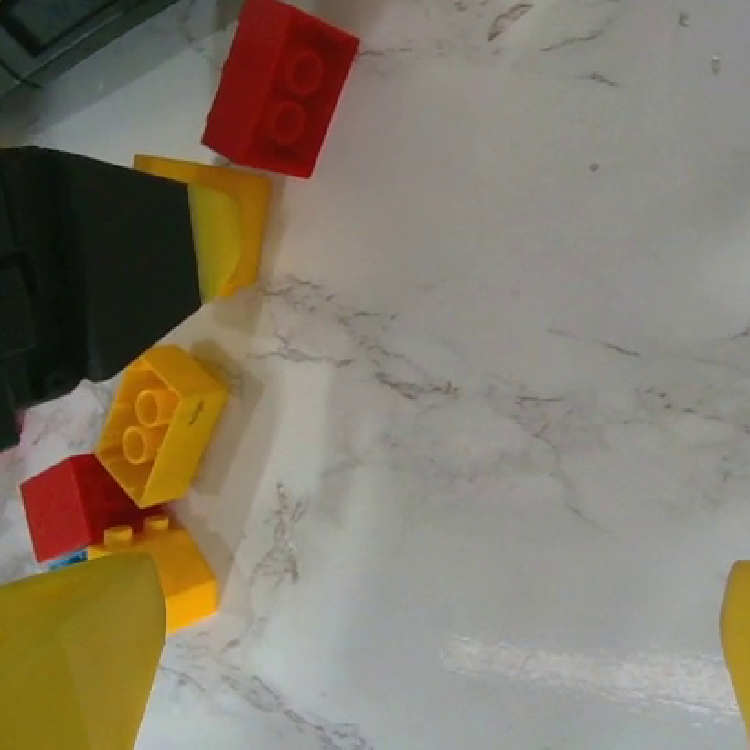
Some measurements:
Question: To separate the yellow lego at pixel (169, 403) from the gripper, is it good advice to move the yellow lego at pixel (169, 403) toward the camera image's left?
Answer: yes

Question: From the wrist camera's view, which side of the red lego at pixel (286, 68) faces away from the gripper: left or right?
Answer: left

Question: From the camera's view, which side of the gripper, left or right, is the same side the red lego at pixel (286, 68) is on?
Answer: left

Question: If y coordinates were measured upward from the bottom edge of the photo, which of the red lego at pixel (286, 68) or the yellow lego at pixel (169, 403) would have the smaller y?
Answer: the yellow lego

